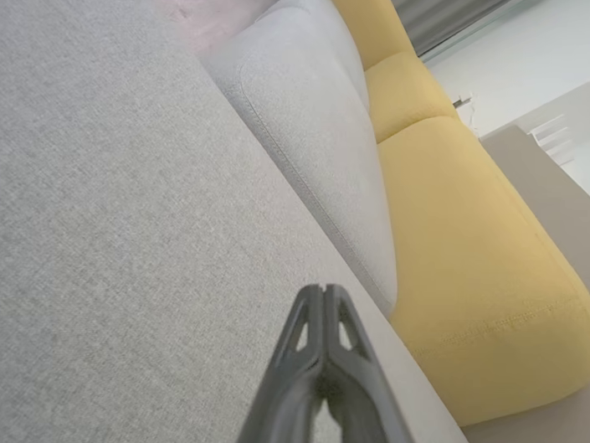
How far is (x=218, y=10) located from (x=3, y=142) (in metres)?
1.82

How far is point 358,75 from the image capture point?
1.94 metres

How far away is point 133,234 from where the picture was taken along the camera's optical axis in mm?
221

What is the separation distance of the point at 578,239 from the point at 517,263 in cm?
52.0

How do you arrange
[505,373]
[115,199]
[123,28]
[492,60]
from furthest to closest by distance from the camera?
1. [492,60]
2. [505,373]
3. [123,28]
4. [115,199]

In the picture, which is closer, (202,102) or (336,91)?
(202,102)

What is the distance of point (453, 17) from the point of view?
3.44 metres

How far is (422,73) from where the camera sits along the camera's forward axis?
7.045 ft

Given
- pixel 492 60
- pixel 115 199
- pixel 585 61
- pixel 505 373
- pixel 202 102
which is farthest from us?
pixel 492 60

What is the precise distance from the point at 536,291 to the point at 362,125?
719 mm

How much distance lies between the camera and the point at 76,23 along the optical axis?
275mm

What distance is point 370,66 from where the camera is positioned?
9.004ft

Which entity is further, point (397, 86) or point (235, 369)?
point (397, 86)

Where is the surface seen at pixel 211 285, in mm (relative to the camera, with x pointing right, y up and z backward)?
(-51, -40, -251)

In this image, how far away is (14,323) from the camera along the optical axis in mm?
154

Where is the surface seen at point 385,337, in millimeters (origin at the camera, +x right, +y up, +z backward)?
(115, -147, -505)

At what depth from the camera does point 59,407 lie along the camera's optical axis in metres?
0.15

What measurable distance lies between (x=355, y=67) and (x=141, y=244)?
198.1 centimetres

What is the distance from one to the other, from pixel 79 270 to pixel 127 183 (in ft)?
0.22

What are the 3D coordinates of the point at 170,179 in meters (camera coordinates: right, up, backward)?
(-0.079, 0.026, -0.269)

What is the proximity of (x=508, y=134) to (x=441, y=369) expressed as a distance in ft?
4.67

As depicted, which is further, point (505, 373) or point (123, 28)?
point (505, 373)

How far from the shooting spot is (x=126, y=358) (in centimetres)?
18.4
